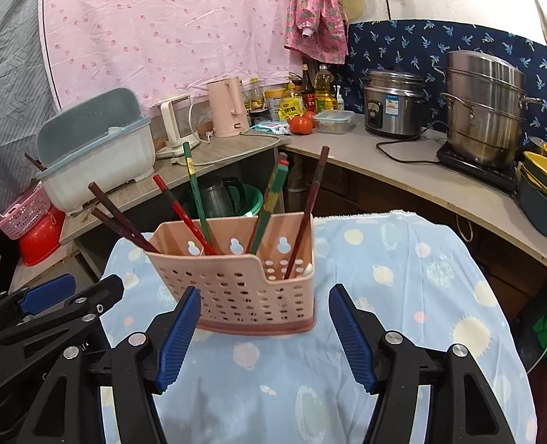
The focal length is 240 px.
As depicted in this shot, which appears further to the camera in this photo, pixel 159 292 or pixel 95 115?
pixel 95 115

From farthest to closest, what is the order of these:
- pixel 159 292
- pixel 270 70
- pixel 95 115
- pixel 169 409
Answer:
pixel 270 70 → pixel 95 115 → pixel 159 292 → pixel 169 409

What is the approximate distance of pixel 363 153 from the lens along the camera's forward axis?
0.712 meters

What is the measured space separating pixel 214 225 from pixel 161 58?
2.889ft

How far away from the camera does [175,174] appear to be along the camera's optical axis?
2.220 ft

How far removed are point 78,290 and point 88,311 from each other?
74.9cm

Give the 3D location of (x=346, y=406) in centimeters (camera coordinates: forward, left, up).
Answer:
(20.5, -8.4, -20.3)

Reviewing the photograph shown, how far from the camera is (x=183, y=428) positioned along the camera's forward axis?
19.5cm

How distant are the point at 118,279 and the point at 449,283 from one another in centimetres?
41.9

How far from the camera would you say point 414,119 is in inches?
29.62

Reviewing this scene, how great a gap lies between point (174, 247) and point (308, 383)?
0.243 meters

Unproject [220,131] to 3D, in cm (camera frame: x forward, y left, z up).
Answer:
(94.4, 21.4, 37.3)

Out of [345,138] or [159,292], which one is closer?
[159,292]

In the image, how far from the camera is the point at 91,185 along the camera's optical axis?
181 mm

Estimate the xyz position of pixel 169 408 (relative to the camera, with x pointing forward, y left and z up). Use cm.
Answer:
(21.6, 12.8, -23.2)

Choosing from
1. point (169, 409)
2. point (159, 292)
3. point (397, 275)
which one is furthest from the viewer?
point (159, 292)

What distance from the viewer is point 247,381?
0.816 ft

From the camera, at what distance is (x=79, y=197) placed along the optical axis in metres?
0.566

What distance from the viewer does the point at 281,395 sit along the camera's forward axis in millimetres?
229

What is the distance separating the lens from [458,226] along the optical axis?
500 millimetres

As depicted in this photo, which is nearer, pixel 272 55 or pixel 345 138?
pixel 345 138

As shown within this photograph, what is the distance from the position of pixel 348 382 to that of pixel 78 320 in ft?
0.894

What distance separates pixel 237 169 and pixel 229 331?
77.4 centimetres
